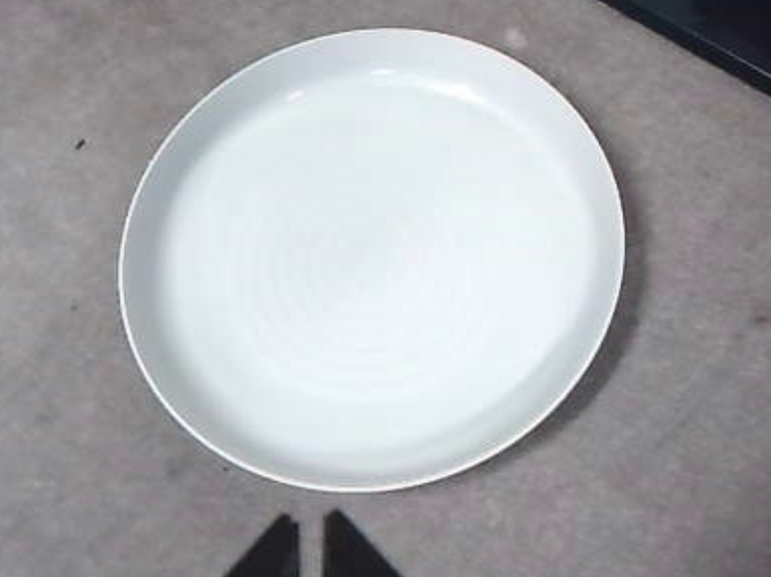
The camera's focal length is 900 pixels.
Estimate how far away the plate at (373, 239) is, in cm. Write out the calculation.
Actual size ~ 18.4 cm
Opposite edges: (121, 260), (621, 260)
Size in pixels = 621 - 121 = 500 px
Distance from the camera = focal length * actual size / size in pixels = 900 * 18.4 / 500 = 33.1 cm
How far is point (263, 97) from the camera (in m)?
0.371
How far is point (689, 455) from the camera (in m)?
0.301
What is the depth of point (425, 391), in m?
0.322
